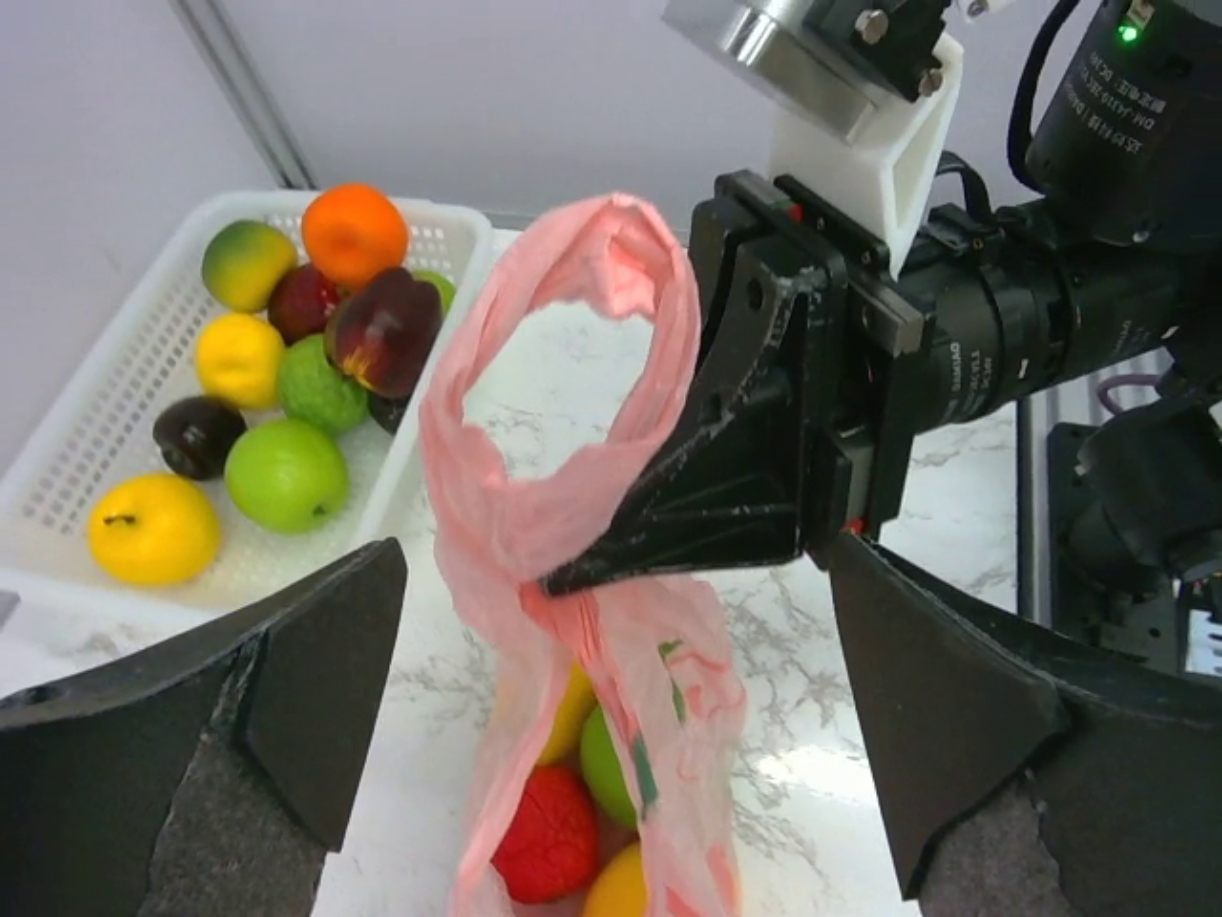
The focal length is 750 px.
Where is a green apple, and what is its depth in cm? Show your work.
Pixel: (287, 472)
Edge pixels: (244, 433), (329, 518)
Span in pixels = sqrt((329 - 244)^2 + (518 - 433)^2) = 120 px
True span ≈ 8.1 cm
Distance = focal length * true span / span in pixels = 750 * 8.1 / 120 = 50.6 cm
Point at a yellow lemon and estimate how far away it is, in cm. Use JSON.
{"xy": [625, 887], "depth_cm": 36.1}
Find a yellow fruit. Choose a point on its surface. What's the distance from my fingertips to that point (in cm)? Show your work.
Where the fingertips would meet: at (613, 555), depth ≈ 14.9 cm
Yellow fruit: at (155, 526), depth ≈ 49.8 cm
Forward = object depth - fingertip depth = 49.8 - 14.9 = 34.9 cm
Right of the fingertips ≈ -31.2 cm
Down from the fingertips ≈ 2.5 cm
Straight-line distance = sqrt(forward^2 + right^2 + down^2) = sqrt(34.9^2 + (-31.2)^2 + 2.5^2) = 46.9 cm
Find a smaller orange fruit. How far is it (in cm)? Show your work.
Pixel: (354, 234)
Edge pixels: (309, 258), (395, 208)
Span in pixels = sqrt((395 - 309)^2 + (258 - 208)^2) = 99 px
True span ≈ 7.3 cm
Distance = focal length * true span / span in pixels = 750 * 7.3 / 99 = 55.3 cm
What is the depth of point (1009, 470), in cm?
53.4
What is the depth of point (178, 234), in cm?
58.7
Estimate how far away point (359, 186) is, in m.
0.546
